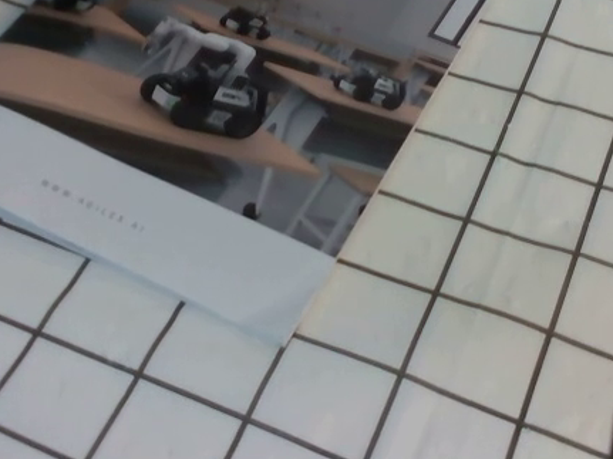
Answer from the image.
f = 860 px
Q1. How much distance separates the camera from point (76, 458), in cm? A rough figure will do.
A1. 33 centimetres from the camera.

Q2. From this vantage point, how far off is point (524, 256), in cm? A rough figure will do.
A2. Its depth is about 37 centimetres.

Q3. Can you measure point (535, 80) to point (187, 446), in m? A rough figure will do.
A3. My estimate is 0.24 metres.

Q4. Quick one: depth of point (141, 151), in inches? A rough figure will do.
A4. It's 16 inches away.

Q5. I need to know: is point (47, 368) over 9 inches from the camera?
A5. Yes.

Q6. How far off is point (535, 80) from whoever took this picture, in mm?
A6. That's 422 millimetres.

